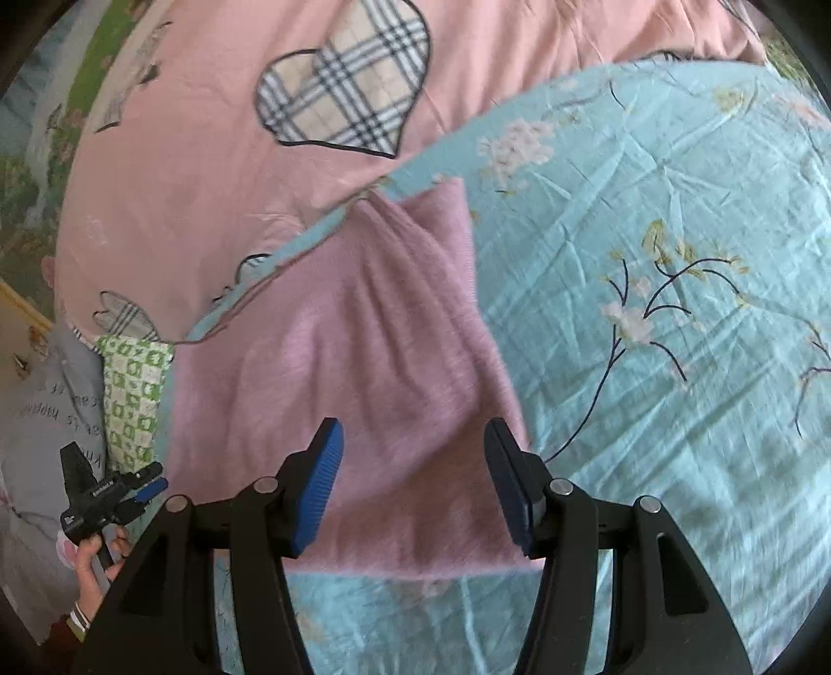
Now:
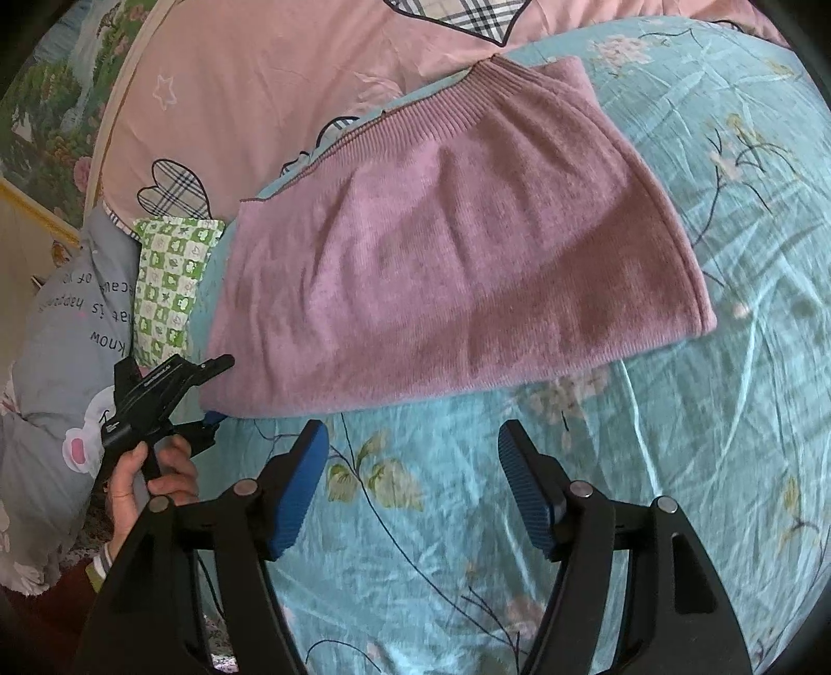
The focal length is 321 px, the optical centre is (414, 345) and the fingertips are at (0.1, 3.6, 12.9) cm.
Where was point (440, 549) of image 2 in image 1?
[344, 673]
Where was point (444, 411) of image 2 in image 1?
[332, 582]
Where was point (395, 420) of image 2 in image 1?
[301, 582]
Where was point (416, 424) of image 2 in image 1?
[315, 587]
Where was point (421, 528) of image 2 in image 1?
[330, 658]
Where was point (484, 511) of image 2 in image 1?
[367, 656]
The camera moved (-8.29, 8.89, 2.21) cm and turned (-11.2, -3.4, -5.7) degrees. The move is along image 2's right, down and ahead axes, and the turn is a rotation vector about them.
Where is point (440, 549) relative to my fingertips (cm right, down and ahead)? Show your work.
Match in image 1: (344, 673)
Lens distortion: too large to triangulate
Depth by eye ≈ 16.5 cm
Right of the camera ≈ 1.6 cm
Down from the camera ≈ 12.3 cm
Offset = (right, down, depth) − fingertips = (1.6, 12.3, 16.5) − (0.1, 3.6, 12.9) = (1.5, 8.7, 3.6) cm
Would the fingertips close on that exact spot? no
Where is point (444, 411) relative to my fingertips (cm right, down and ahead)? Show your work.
Match in image 1: (332, 582)
Lens distortion: too large to triangulate
Depth by eye ≈ 19.9 cm
Right of the camera = (x − centre x) × depth / focal length = (444 − 414) × 19.9 / 321 = 1.9 cm
Down from the camera = (y − centre y) × depth / focal length = (411 − 345) × 19.9 / 321 = 4.1 cm
Offset = (right, down, depth) − fingertips = (1.9, 4.1, 19.9) − (0.1, 3.6, 12.9) = (1.8, 0.5, 7.0) cm
Would the fingertips close on that exact spot? no
